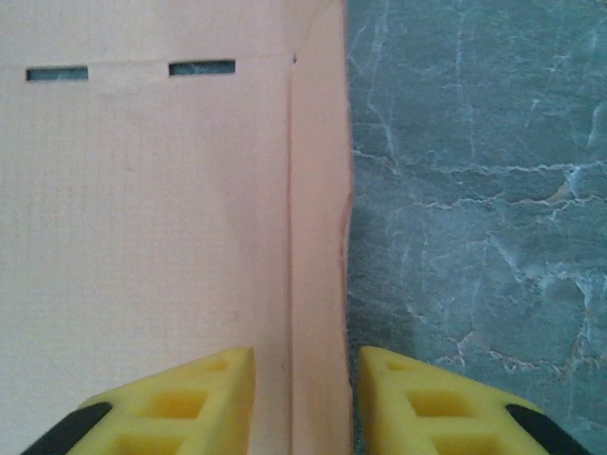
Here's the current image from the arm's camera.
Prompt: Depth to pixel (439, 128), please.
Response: 0.109 m from the camera.

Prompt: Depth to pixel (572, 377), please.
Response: 0.104 m from the camera.

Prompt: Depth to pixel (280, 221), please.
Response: 0.109 m from the camera.

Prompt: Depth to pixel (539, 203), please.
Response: 0.107 m from the camera.

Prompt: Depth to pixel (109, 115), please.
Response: 0.112 m from the camera.

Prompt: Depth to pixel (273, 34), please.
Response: 0.112 m from the camera.

